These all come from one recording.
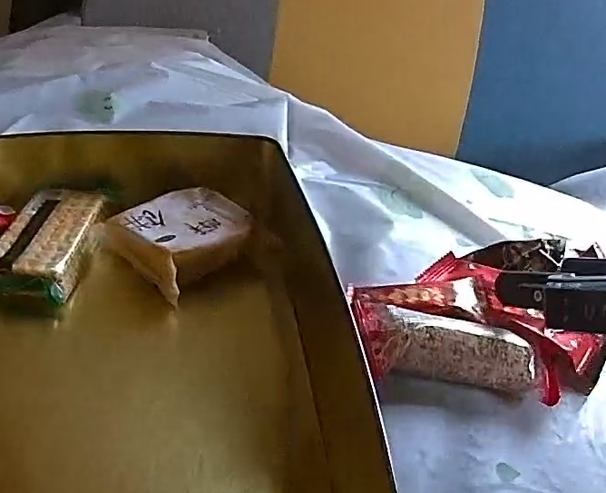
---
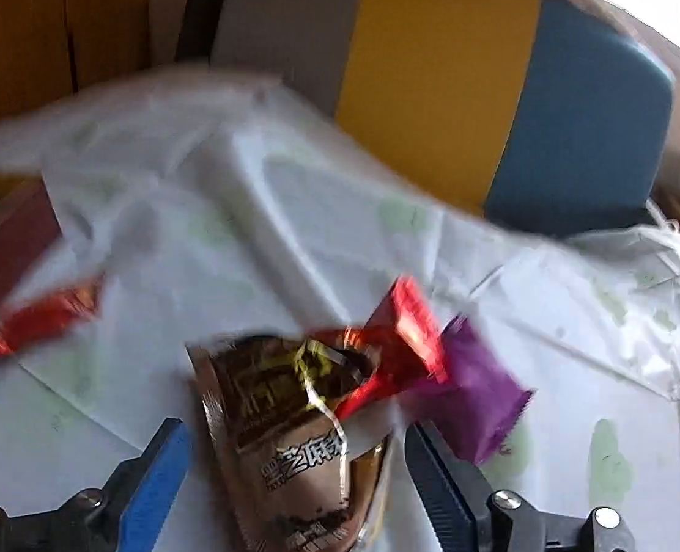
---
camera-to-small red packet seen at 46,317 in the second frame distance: 15.5 centimeters
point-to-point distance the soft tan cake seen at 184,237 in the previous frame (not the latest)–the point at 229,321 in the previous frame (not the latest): 5.1 centimeters
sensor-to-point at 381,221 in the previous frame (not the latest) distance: 39.0 centimeters
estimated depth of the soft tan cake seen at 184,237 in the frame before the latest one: 28.6 centimeters
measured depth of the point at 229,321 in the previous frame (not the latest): 27.5 centimeters
